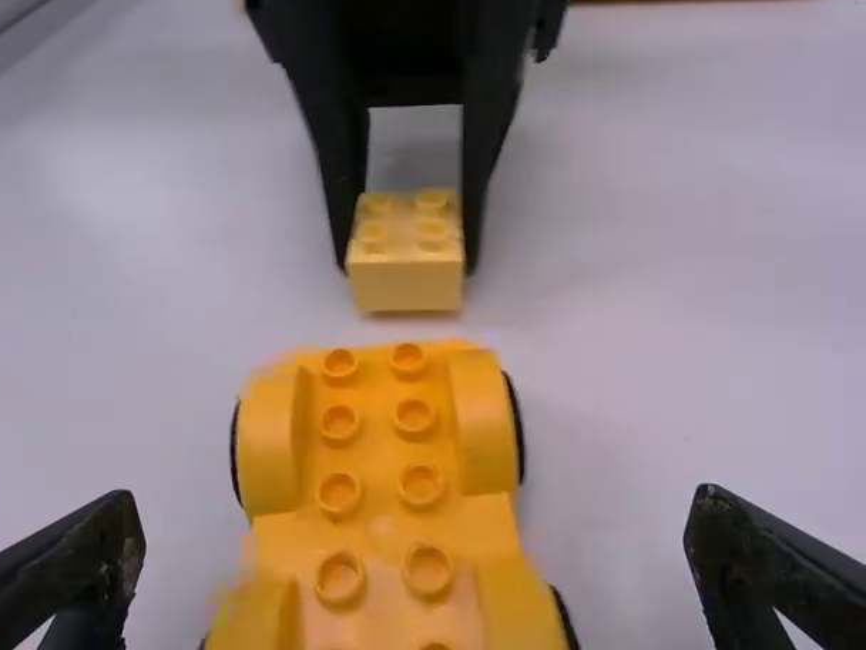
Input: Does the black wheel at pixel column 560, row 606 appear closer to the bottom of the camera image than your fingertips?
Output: Yes.
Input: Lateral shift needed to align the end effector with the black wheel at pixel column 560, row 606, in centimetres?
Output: 2.4 cm right to line up with the black wheel at pixel column 560, row 606.
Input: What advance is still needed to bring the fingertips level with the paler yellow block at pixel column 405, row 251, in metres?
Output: About 0.079 m, forward only.
